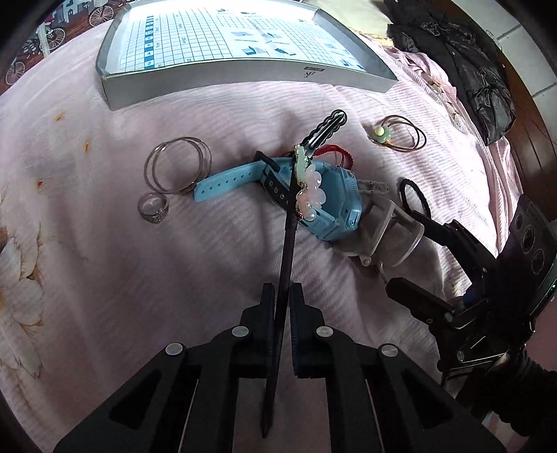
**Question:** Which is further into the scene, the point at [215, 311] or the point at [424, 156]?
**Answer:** the point at [424, 156]

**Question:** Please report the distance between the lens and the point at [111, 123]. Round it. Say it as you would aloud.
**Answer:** eleven centimetres

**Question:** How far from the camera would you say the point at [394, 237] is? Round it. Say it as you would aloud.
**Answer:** twelve centimetres

